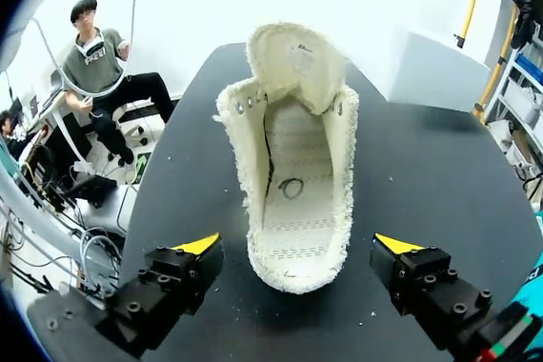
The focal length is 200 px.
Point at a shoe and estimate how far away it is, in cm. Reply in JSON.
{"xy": [293, 200], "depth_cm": 18.2}
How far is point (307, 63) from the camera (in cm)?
15.9
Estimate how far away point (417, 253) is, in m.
0.072
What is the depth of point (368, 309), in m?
0.128
